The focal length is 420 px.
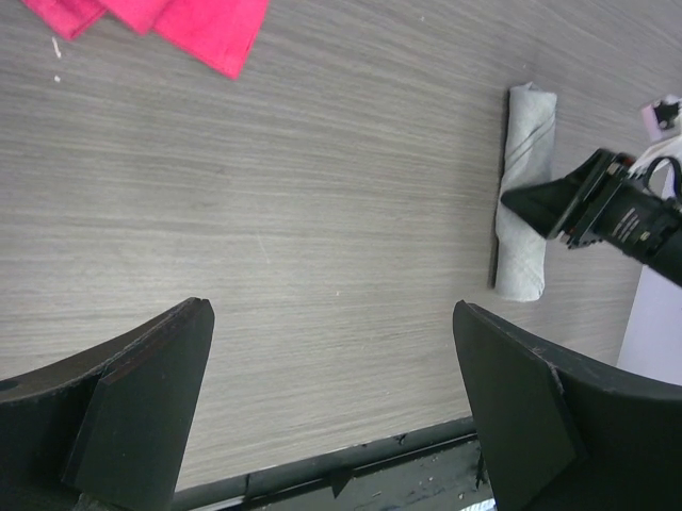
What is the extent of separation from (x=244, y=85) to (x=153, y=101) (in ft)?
0.217

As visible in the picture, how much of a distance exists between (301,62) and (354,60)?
51 millimetres

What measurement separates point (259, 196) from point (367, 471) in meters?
0.336

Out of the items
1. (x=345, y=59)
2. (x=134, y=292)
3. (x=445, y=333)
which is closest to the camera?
(x=134, y=292)

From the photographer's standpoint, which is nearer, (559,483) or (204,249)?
(559,483)

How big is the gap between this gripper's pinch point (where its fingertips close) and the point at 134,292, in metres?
0.212

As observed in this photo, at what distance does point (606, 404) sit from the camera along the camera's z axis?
66 mm

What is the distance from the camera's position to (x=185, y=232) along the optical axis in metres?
0.312

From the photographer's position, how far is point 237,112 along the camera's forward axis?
1.025 ft

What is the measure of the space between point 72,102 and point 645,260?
467 mm

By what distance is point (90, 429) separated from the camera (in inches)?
2.97

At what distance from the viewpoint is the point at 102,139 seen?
0.271 metres

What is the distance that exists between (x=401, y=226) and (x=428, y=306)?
0.339 feet

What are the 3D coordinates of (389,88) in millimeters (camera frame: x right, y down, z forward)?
(43, -153, 378)

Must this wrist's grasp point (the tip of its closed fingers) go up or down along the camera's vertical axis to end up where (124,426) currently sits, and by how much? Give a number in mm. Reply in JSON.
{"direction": "down", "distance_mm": 17}

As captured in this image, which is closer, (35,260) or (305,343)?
(35,260)

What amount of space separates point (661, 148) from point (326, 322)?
0.339 m

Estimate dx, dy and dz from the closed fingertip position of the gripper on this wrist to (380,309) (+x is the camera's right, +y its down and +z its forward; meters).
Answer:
(0.043, 0.034, 0.279)

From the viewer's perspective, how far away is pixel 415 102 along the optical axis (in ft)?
1.299

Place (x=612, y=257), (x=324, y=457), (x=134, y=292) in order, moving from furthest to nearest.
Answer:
1. (x=612, y=257)
2. (x=324, y=457)
3. (x=134, y=292)

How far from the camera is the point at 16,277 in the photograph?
26.3 centimetres

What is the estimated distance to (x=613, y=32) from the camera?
537 mm

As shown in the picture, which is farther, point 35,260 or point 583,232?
point 583,232

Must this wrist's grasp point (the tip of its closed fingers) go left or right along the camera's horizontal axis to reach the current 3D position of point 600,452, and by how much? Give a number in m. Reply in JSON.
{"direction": "right", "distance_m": 0.046}

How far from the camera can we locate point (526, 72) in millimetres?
468

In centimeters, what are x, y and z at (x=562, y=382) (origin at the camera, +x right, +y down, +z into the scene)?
(4.2, 2.4, 8.0)

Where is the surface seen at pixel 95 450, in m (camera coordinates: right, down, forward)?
(-0.046, 0.036, 0.077)
